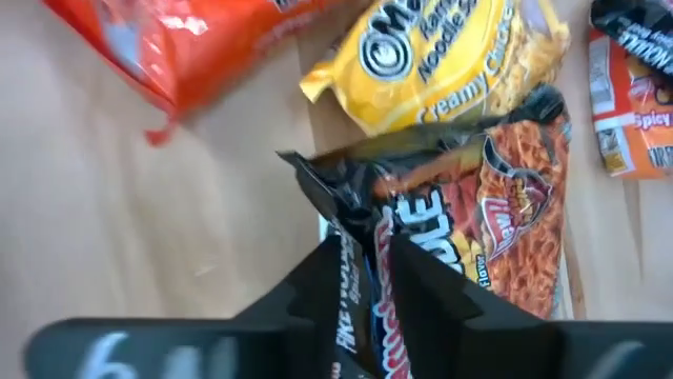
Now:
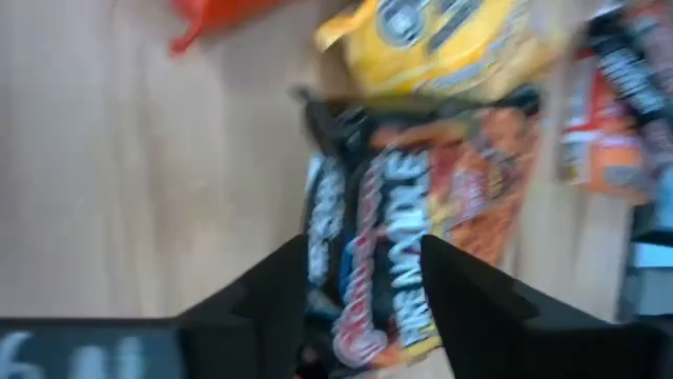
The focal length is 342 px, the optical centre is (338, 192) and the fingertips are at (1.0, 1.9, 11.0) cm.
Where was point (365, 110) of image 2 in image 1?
[362, 160]
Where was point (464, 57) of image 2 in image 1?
[463, 74]
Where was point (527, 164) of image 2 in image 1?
[558, 176]
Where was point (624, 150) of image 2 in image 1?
[665, 128]
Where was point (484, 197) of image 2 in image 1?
[516, 225]
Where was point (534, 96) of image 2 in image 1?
[548, 99]
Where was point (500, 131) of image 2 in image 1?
[518, 147]
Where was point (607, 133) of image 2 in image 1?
[642, 113]
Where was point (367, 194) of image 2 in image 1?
[383, 249]
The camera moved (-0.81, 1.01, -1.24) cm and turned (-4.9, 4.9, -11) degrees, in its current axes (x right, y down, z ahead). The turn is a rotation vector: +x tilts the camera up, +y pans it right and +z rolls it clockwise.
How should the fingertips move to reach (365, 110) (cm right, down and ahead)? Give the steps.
Match in image 1: (362, 160)
Lens distortion: small
Corrected for the turn = (362, 160) rotated by (4.9, -4.9, 11) degrees = (342, 133)
Parallax in x = 342 − 365 = -23 px
Pixels from centre = 342 − 338 = 4 px
Depth = (focal length × move right − pixels from centre × move ahead) ÷ parallax = (342 × (-0.81) − 4 × (-1.24)) ÷ (-23) = (-277.02 − (-4.96)) ÷ (-23) = -272.06 ÷ (-23) = 11.8 cm
Right of the camera = (x − centre x) × depth ÷ focal length = (365 − 338) × 11.8 ÷ 342 = 0.9 cm
Down from the camera = (y − centre y) × depth ÷ focal length = (110 − 192) × 11.8 ÷ 342 = -2.8 cm
Offset = (right, down, depth) − fingertips = (0.9, -2.8, 11.8) − (1.0, 1.9, 11.0) = (-0.1, -4.7, 0.8) cm
Between the fingers? no
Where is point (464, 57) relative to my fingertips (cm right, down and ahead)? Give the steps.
Match in image 1: (463, 74)
Lens distortion: small
Corrected for the turn = (463, 74) rotated by (4.9, -4.9, 11) degrees = (457, 68)
Parallax in y = 68 − 57 = 11 px
Pixels from centre = 68 − 192 = -124 px
Depth = (focal length × move down − pixels from centre × move ahead) ÷ parallax = (342 × 1.01 − (-124) × (-1.24)) ÷ 11 = (345.42 − 153.76) ÷ 11 = 191.66 ÷ 11 = 17.4 cm
Right of the camera = (x − centre x) × depth ÷ focal length = (464 − 338) × 17.4 ÷ 342 = 6.4 cm
Down from the camera = (y − centre y) × depth ÷ focal length = (57 − 192) × 17.4 ÷ 342 = -6.9 cm
Offset = (right, down, depth) − fingertips = (6.4, -6.9, 17.4) − (1.0, 1.9, 11.0) = (5.4, -8.8, 6.4) cm
Between the fingers? no
